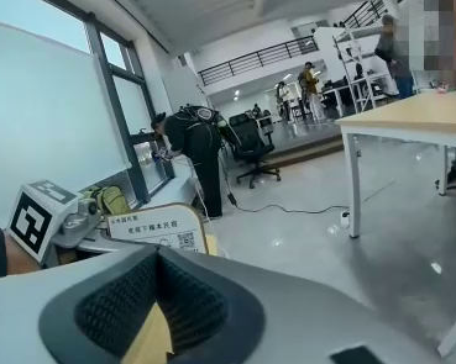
Estimate how far from the lens the card stand at x=157, y=224 is. Report lengths in m. Just the number.
Answer:
0.20
quick q: the point at x=242, y=139 under 2 m from the cam? Reply YES or NO.
Answer:
NO
Depth reading at the point at x=124, y=201? Report lengths in m. Just the number.
Answer:
1.07
Hey, which is nearer the camera, the point at x=272, y=150 or the point at x=142, y=152?
Answer:
point at x=142, y=152
Need depth of the point at x=61, y=16 from the camera. Report lengths in m. Just the number.
Answer:
0.82
distance camera the point at x=300, y=261
Report lengths in m. Just the number.
Answer:
1.19
how far away is the point at x=324, y=222 from the camera in this shot
Report lengths in m. Just the number.
Answer:
1.48
Say how far the point at x=324, y=222 is from the card stand at x=157, y=224. Report lengths in m. Just the number.
Answer:
1.54
